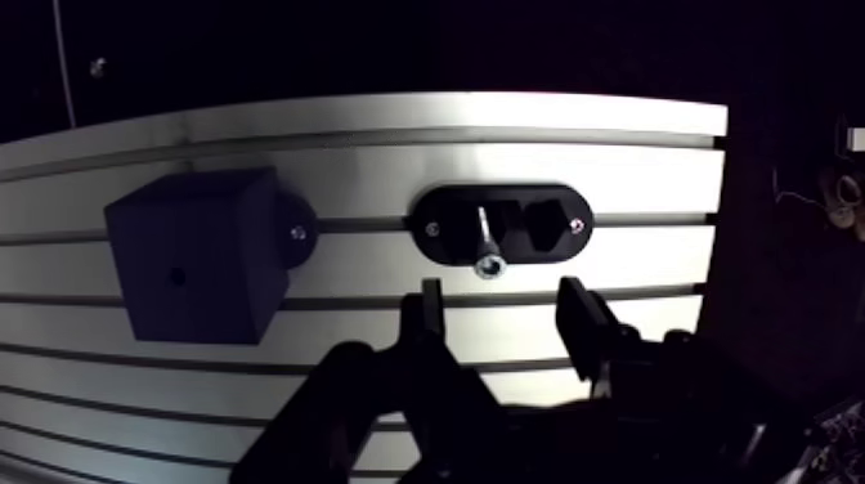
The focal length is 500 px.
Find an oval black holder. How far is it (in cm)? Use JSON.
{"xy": [538, 218], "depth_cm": 25.4}
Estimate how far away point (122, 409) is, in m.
0.34
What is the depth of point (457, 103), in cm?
25.8
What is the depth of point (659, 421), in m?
0.09
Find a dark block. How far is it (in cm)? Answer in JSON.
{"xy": [202, 274], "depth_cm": 21.9}
